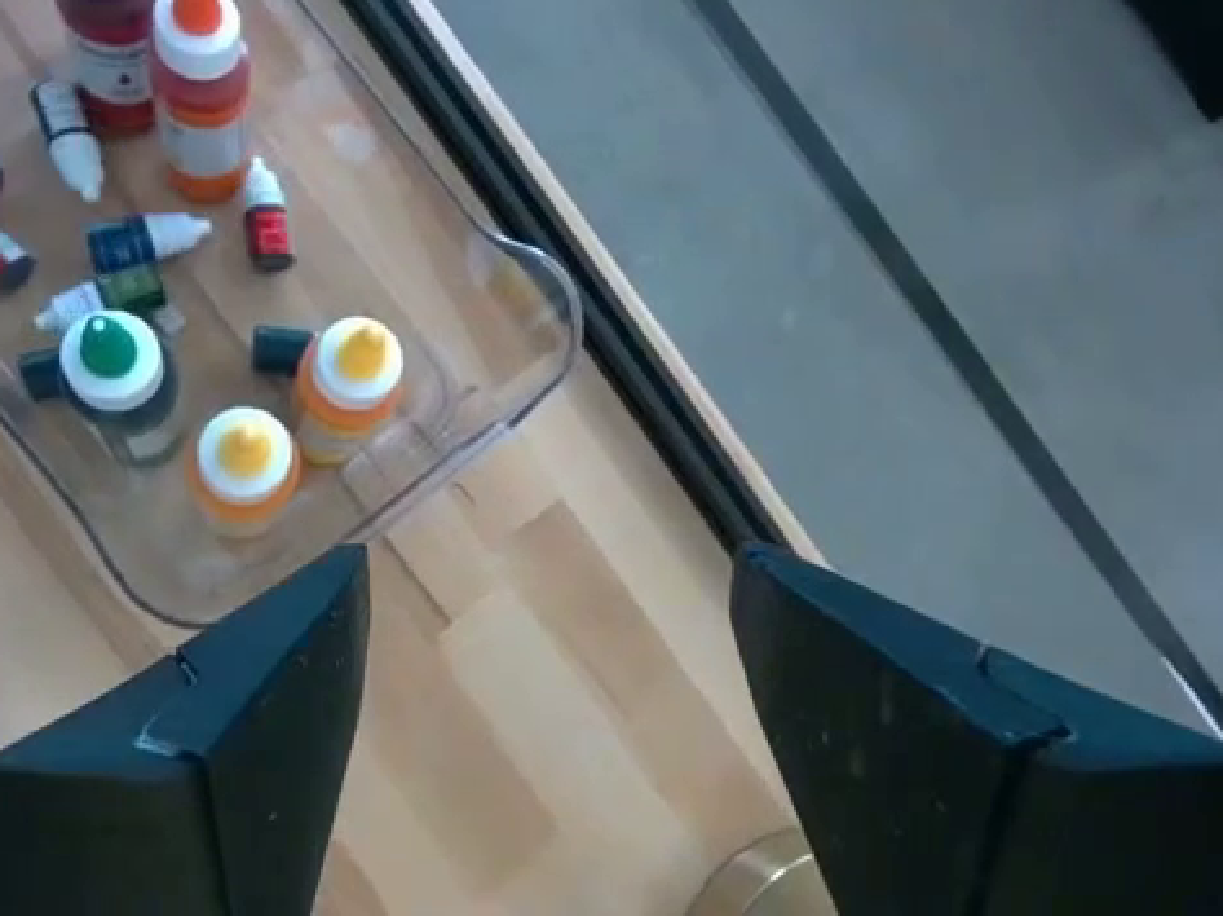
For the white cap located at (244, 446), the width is 1 in.
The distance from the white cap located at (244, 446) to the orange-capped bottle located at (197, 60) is 5 in.
